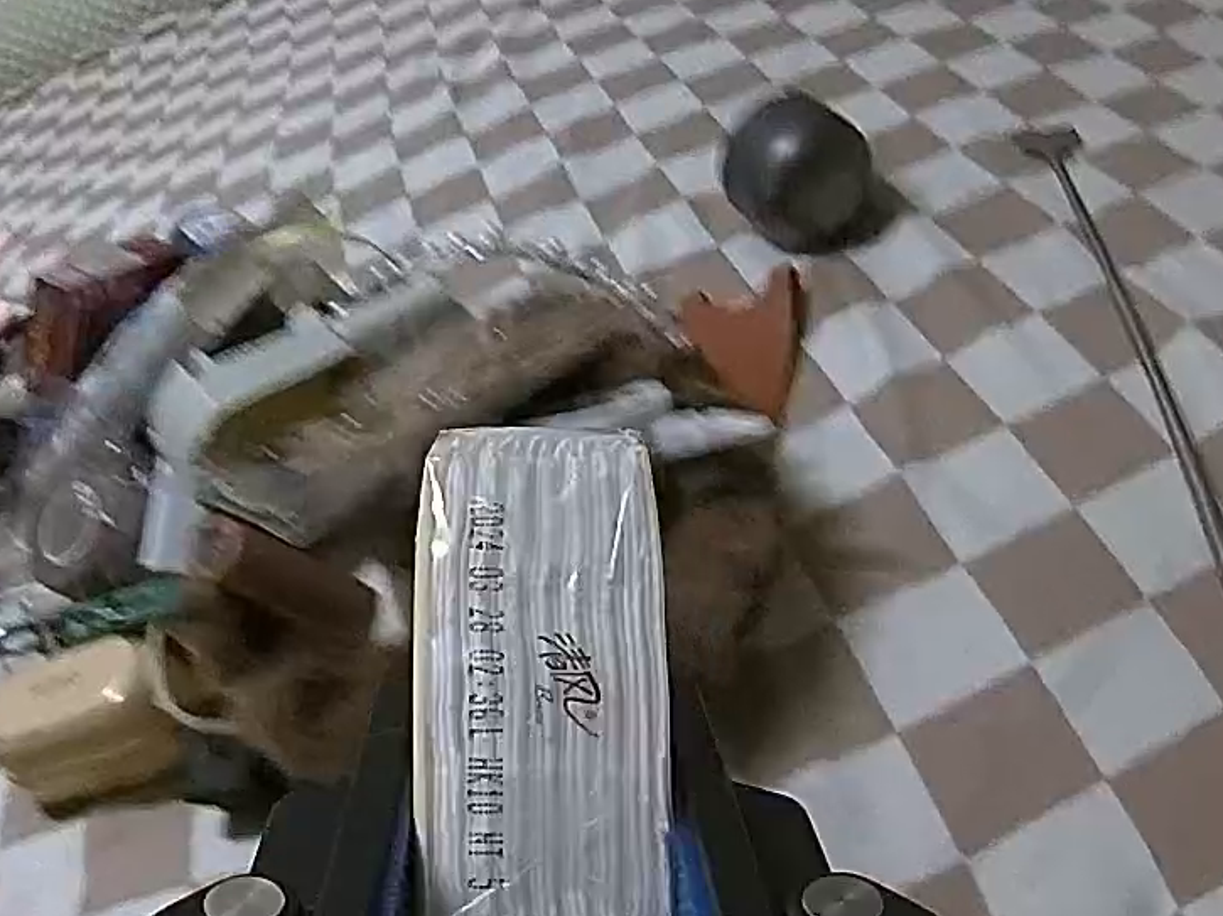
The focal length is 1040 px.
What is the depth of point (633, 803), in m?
0.09
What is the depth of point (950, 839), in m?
0.21
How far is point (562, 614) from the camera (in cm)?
9.8
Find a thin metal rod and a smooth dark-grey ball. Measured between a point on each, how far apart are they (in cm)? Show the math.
Thin metal rod: at (1050, 144), depth ~ 38.8 cm
Smooth dark-grey ball: at (797, 174), depth ~ 36.7 cm
Offset across the image ~ 12.3 cm
Depth offset = 38.8 - 36.7 = 2.1 cm
Distance = sqrt(offset across the image**2 + depth offset**2) = sqrt(12.3**2 + 2.1**2) = 12.5 cm
